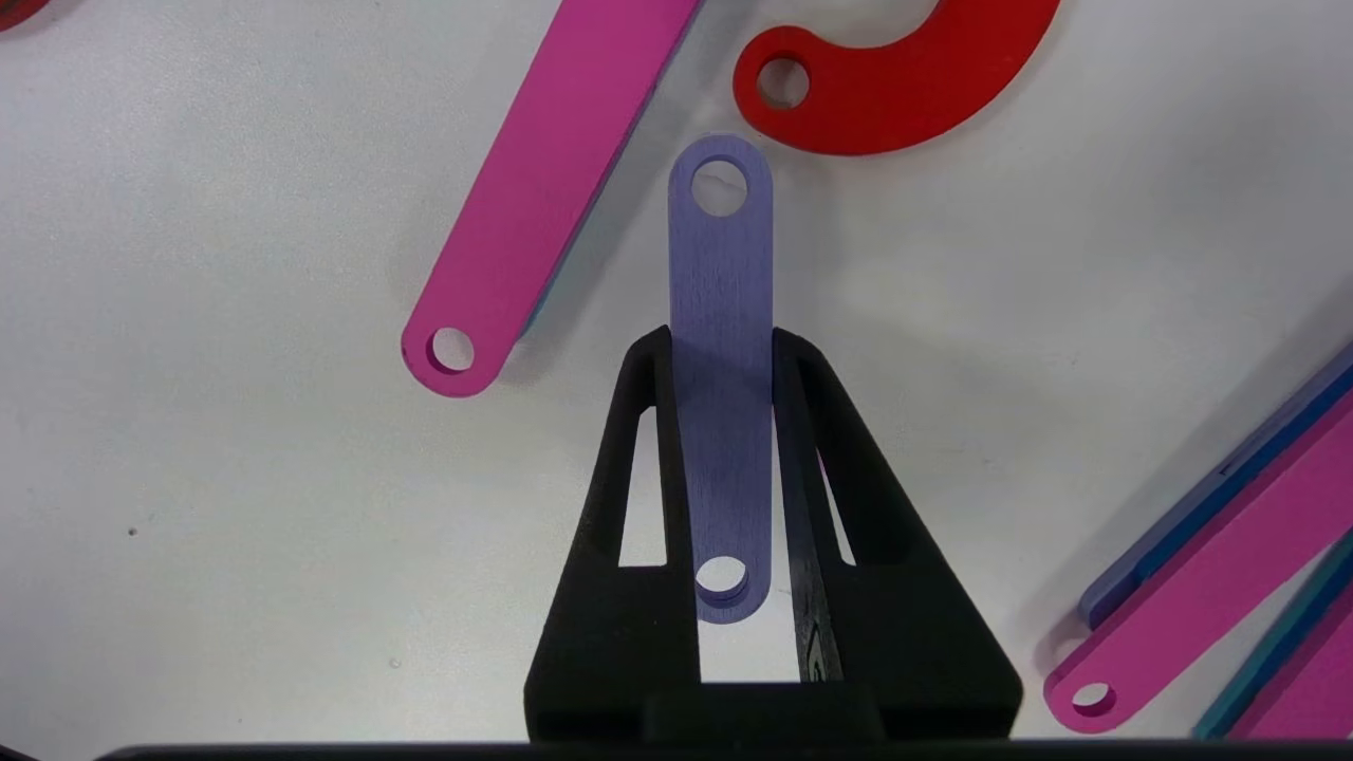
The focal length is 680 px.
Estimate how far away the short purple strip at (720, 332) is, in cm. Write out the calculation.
Real span ≈ 8.8 cm
Endpoints: (719, 135), (723, 624)
Span in pixels = √((723 − 719)² + (624 − 135)²) = 489 px
Depth = focal length × real span / span in pixels = 680 × 8.8 / 489 = 12.2 cm
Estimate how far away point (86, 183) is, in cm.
13.8
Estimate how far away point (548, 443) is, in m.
0.152
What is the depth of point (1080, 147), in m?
0.129
